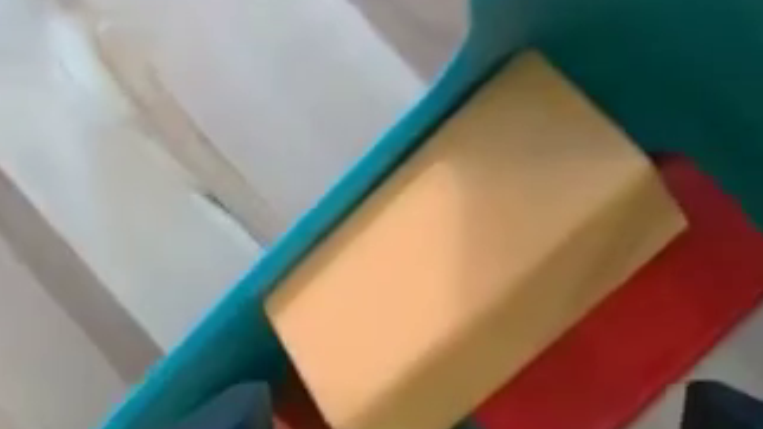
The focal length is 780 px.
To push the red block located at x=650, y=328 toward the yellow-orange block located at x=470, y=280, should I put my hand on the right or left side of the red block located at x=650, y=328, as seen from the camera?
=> right
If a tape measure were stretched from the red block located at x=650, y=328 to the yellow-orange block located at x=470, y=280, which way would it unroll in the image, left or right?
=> left
